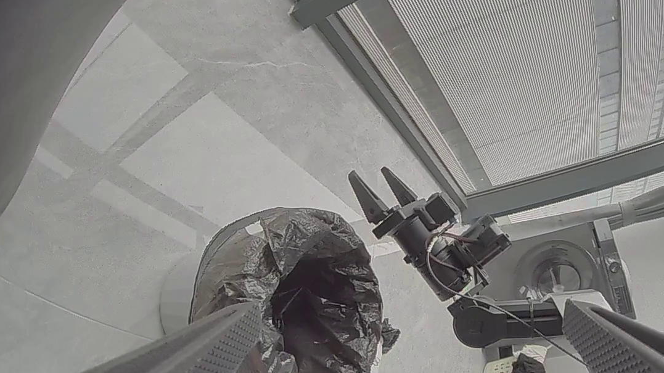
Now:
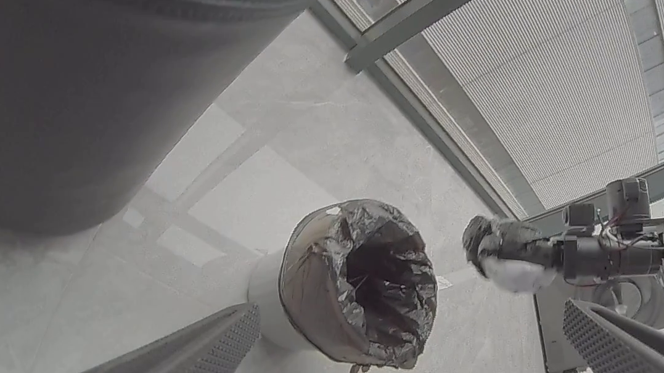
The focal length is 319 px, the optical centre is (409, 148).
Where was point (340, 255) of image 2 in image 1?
[263, 297]
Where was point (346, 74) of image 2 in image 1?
[291, 29]
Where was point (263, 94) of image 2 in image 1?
[182, 53]
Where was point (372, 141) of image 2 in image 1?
[313, 110]
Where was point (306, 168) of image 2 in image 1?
[231, 145]
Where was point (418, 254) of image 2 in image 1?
[362, 269]
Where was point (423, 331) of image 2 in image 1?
[366, 363]
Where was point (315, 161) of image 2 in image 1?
[244, 137]
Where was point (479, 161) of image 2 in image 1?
[429, 133]
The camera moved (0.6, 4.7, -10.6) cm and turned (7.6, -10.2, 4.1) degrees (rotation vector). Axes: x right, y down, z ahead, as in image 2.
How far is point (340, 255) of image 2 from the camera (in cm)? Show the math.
Match in image 1: (263, 297)
Lens distortion: too large to triangulate
Depth ≈ 35.4 cm
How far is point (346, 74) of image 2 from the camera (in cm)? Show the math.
Match in image 1: (291, 29)
Lens distortion: too large to triangulate
Depth ≈ 99.8 cm
